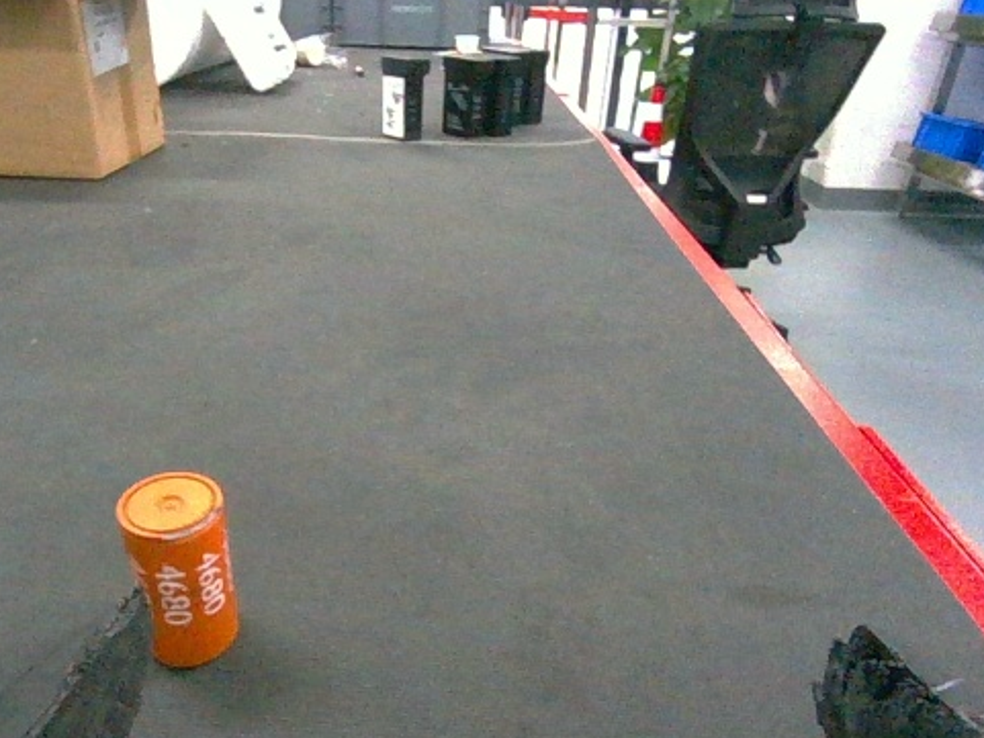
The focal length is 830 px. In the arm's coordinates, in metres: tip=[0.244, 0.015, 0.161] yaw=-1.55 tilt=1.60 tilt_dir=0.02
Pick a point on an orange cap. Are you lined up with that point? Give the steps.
Orange cap: pixel (176, 571)
Going straight down, the gripper lands: below the image
Gap right in the image ≈ -0.102 m
Gap up in the image ≈ 0.201 m
Image right, in the arm's axes = (cos(yaw), sin(yaw)) = (cos(-1.55), sin(-1.55)) = (0.021, -1.000)
Image up, in the arm's axes = (-sin(yaw), cos(yaw)) = (1.000, 0.021)
Move = gap right × image right + gap up × image up = -0.102 × (0.021, -1.000) + 0.201 × (1.000, 0.021) = (0.199, 0.106) m
Goal = tip + move = (0.244, 0.015) + (0.199, 0.106) = (0.443, 0.121) m
Distance to move = √(0.199² + 0.106²) = 0.225 m
Lined up (within 0.02 m)? 0.225 ≥ 0.02, so no
